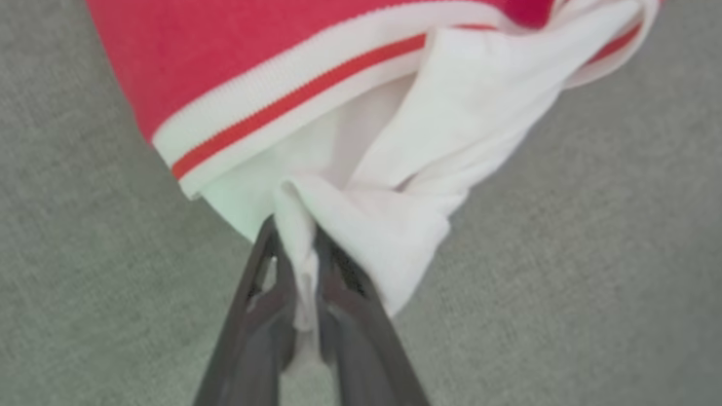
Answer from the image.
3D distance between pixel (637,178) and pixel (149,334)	7.0 in
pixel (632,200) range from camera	7.3 in
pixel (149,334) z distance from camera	5.7 in
